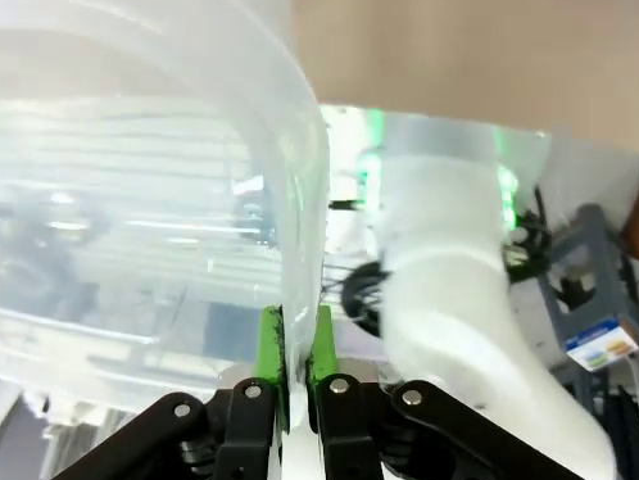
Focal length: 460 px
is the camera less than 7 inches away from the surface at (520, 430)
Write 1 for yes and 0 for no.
0
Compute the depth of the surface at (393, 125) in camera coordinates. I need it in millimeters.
466
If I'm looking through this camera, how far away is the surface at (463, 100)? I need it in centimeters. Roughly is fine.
30
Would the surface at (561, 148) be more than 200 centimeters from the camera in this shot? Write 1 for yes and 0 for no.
0
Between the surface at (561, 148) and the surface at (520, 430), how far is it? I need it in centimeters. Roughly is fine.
123
